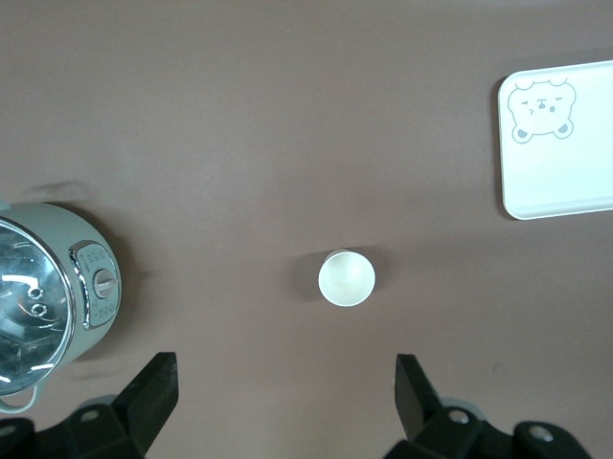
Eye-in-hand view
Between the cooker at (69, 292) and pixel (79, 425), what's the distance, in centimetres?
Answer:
Around 43.5 centimetres.
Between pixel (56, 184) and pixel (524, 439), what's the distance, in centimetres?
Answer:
Around 67.0 centimetres.
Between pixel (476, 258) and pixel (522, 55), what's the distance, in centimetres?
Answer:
Around 31.3 centimetres.
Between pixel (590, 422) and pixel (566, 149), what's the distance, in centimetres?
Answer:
Around 45.9 centimetres.
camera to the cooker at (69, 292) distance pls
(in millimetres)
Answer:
Around 465 millimetres.
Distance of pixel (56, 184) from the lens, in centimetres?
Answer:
Around 57.3 centimetres.
